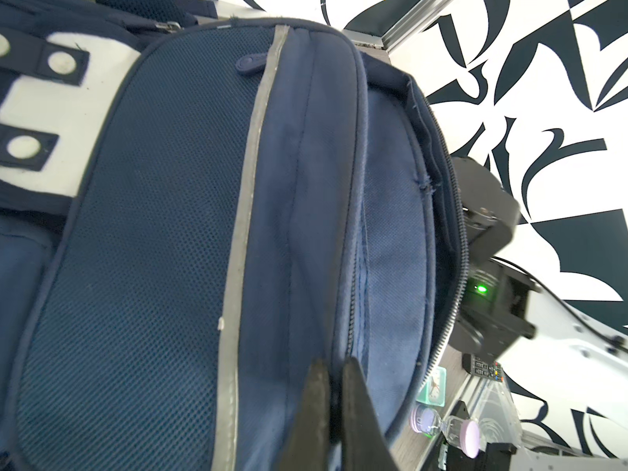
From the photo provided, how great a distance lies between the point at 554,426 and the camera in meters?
0.62

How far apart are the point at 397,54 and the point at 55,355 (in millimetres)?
754

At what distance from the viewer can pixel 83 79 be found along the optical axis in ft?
0.64

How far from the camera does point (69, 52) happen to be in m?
0.19

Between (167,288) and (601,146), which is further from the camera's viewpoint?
(601,146)

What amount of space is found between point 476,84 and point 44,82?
2.146 ft

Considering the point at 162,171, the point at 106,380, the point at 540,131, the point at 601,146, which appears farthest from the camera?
the point at 540,131

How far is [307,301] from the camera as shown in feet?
0.37

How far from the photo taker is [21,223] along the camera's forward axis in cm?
17.4

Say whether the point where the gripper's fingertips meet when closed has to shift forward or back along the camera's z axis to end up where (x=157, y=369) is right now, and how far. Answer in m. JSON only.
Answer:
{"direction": "forward", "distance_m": 0.029}

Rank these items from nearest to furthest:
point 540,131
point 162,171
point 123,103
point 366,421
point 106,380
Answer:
point 366,421, point 106,380, point 162,171, point 123,103, point 540,131

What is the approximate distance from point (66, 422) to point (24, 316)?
0.07 meters

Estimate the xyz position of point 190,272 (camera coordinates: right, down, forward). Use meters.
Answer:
(-0.059, 0.016, 0.132)

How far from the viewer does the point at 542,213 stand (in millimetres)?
504

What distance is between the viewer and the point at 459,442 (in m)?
0.39

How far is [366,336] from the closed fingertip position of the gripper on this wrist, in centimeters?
2.8

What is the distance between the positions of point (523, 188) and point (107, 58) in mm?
668

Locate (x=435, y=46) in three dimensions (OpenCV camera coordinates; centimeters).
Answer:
(27.2, -39.7, 55.9)

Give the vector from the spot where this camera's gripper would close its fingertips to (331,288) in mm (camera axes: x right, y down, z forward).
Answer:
(1, -30, 2)

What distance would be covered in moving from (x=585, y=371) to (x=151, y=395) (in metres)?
0.28

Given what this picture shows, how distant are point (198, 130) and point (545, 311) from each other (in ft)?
0.90

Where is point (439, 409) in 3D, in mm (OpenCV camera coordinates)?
(241, 312, 501)

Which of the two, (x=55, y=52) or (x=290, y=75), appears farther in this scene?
(x=55, y=52)

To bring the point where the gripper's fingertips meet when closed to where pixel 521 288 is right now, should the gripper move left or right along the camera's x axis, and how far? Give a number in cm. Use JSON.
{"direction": "right", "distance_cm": 16.6}

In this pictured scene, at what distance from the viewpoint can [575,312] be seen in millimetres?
192

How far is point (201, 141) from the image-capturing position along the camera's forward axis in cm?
14.9

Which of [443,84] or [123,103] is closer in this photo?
[123,103]
